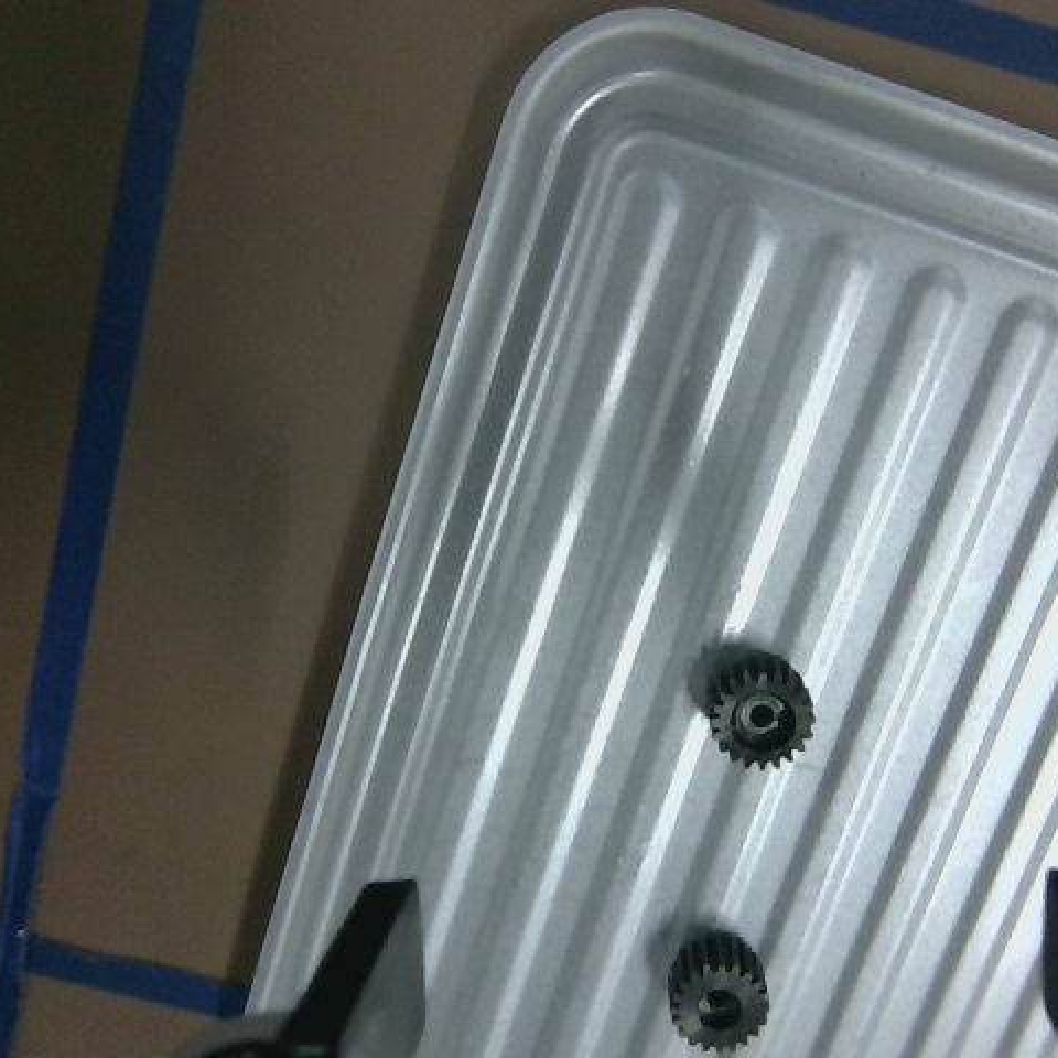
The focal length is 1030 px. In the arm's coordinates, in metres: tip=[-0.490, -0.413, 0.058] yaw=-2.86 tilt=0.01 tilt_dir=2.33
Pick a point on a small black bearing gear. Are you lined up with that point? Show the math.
Small black bearing gear: pixel (717, 981)
Going straight down, the gripper lands at: (703, 759)
Offset right in the image ≈ 0.002 m
Offset up in the image ≈ -0.045 m
Image right, in the arm's axes = (cos(yaw), sin(yaw)) = (cos(-2.86), sin(-2.86)) = (-0.961, -0.278)
Image up, in the arm's axes = (-sin(yaw), cos(yaw)) = (0.278, -0.961)
Move = offset right × image right + offset up × image up = 0.002 × (-0.961, -0.278) + (-0.045) × (0.278, -0.961) = (-0.014, 0.043) m
New position = tip + move = (-0.490, -0.413) + (-0.014, 0.043) = (-0.504, -0.370) m
Distance to move = √((-0.014)² + 0.043²) = 0.045 m
Lined up (within 0.02 m)? 0.045 ≥ 0.02, so no
